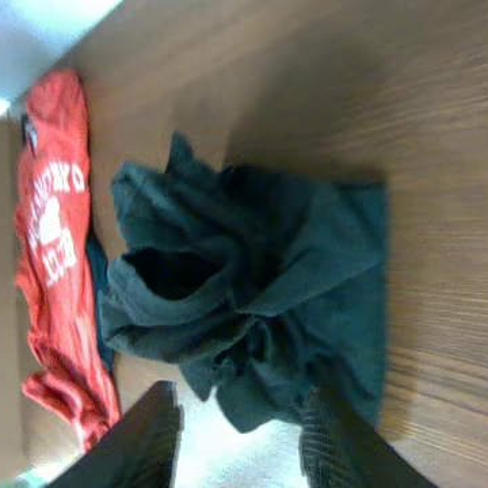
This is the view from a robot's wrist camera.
From the fingertips, the distance to the grey garment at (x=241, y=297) comes to 18 cm.
